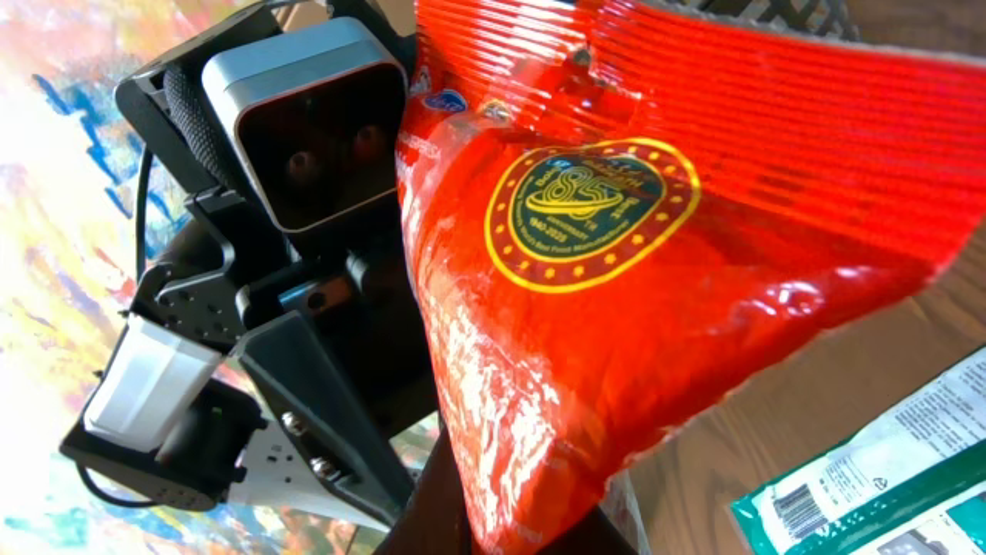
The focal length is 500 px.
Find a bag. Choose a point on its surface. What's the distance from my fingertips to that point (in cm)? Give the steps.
Where the fingertips would meet: at (487, 459), depth ≈ 9.5 cm
Bag: at (694, 184), depth ≈ 7.9 cm
Ahead = object depth - fingertip depth = 7.9 - 9.5 = -1.6 cm
Right of the fingertips ≈ 3.3 cm
Down from the fingertips ≈ -4.9 cm
Straight-line distance = √(ahead² + right² + down²) = √((-1.6)² + 3.3² + (-4.9)²) = 6.1 cm
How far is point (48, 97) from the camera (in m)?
0.80
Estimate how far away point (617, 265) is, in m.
0.07
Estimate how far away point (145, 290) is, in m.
0.24
